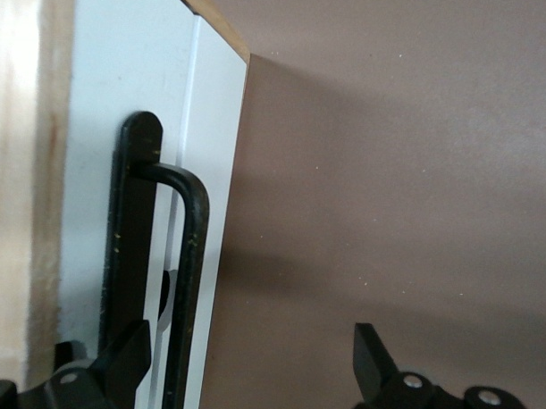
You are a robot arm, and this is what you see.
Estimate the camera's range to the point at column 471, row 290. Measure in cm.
Roughly 28.1 cm

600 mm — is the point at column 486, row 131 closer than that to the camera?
Yes

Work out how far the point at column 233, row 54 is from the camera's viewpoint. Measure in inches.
Roughly 9.6 in

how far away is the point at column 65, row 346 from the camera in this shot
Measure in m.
Roughly 0.125 m

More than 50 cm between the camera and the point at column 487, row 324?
No

